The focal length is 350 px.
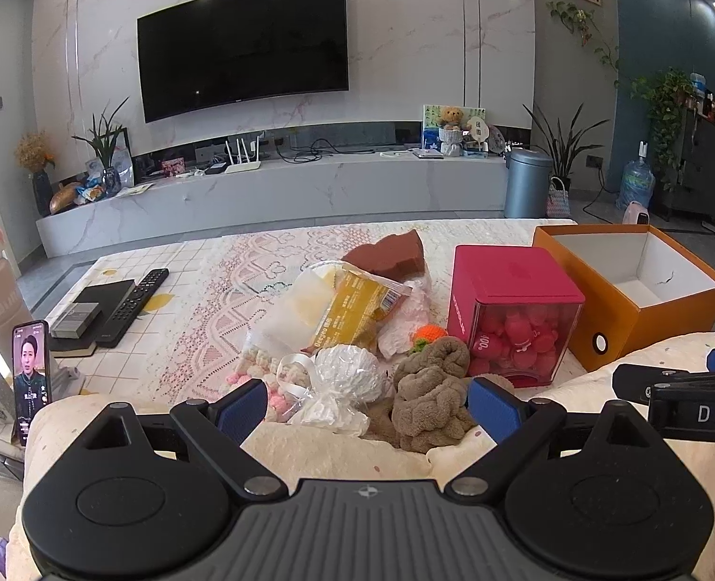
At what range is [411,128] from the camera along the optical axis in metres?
1.90

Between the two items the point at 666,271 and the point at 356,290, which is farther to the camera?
the point at 666,271

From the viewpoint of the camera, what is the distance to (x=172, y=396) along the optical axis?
0.35 metres

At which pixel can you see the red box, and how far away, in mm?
[512, 309], 311 mm

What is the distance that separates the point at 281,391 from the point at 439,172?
67.57 inches

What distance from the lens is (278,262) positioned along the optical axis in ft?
1.99

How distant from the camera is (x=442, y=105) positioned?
71.44 inches

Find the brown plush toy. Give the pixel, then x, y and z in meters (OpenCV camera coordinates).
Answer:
[432, 390], at (0.062, 0.083, 0.282)

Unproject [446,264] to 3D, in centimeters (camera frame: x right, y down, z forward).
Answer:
(15.1, -4.4, 58.2)

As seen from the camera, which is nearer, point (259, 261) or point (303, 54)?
point (259, 261)

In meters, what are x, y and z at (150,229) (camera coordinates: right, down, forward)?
(-1.232, -0.366, 1.821)

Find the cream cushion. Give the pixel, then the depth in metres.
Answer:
(318, 444), 0.212 metres

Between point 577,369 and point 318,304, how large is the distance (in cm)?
33.9

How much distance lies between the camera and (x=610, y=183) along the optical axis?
2.08 m

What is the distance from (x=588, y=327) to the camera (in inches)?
14.31

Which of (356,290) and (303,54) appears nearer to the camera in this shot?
(356,290)

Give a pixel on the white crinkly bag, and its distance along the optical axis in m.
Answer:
[347,385], 0.324 m

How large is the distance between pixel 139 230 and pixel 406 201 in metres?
1.59

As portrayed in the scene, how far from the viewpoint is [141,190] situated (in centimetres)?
171.0

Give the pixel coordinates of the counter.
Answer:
(209, 286)

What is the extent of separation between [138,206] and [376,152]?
143.4 cm

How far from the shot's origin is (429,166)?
1.77m
